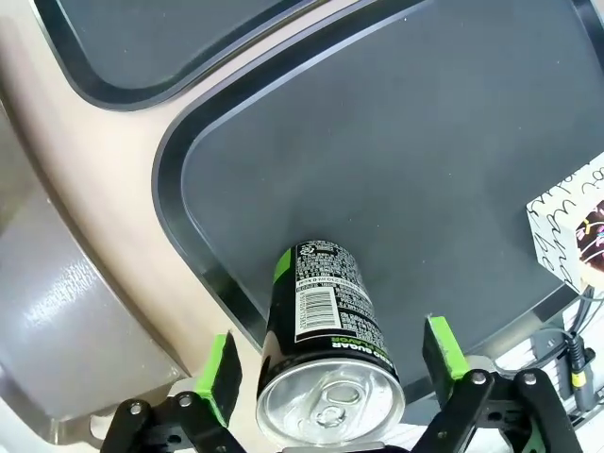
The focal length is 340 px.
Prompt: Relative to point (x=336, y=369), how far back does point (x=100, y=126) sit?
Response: about 78 mm

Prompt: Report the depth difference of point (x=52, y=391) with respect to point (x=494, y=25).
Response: about 101 mm

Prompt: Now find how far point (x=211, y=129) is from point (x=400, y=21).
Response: about 126 mm

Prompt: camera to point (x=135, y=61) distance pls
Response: about 170 mm

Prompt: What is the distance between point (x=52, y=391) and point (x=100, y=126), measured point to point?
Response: about 281 mm

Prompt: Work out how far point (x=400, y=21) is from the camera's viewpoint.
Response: about 165 mm

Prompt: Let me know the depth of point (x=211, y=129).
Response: about 185 mm

